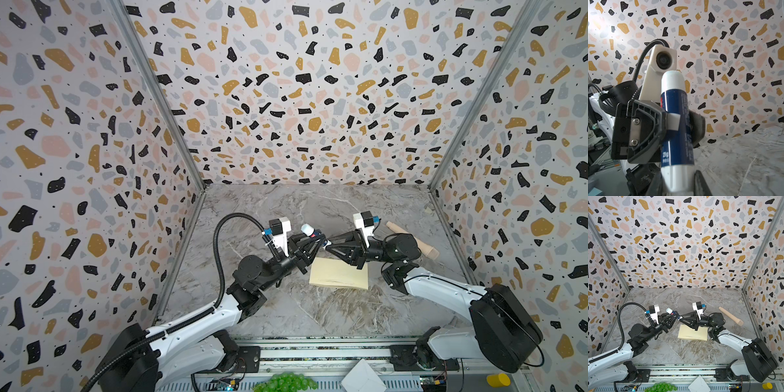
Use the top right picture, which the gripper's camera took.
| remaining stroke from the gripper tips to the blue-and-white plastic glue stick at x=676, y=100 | 3.7 cm |
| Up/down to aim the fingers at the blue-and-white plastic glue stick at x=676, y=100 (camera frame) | Up |
